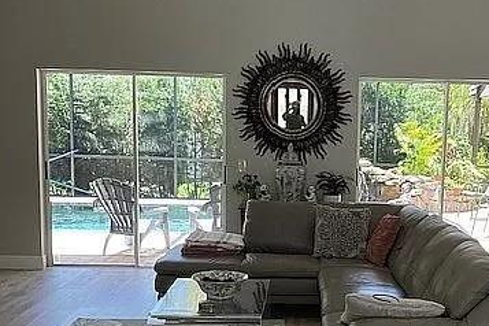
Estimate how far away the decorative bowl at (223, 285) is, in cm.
468.4
